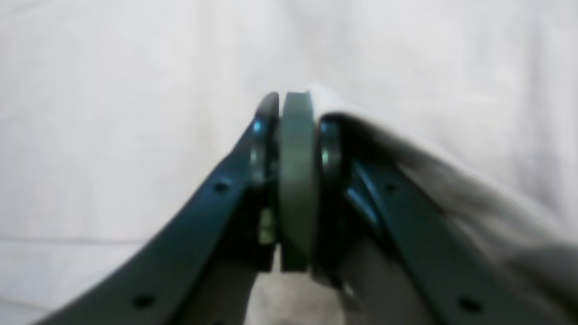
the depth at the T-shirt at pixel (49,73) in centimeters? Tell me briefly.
Looks like 29.1 centimetres.

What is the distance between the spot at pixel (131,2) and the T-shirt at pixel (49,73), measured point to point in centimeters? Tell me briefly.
Close to 8.1 centimetres.

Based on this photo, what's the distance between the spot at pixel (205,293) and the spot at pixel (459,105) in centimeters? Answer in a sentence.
They're about 14.4 centimetres apart.

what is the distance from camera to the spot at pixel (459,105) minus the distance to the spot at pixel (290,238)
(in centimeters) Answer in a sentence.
The spot at pixel (459,105) is farther by 7.9 centimetres.

